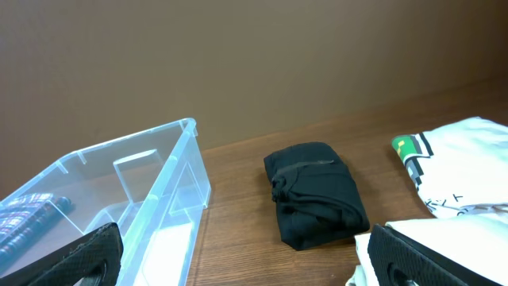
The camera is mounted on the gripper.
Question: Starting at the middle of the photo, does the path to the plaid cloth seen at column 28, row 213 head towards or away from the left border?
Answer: towards

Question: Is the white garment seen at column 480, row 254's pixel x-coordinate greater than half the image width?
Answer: yes

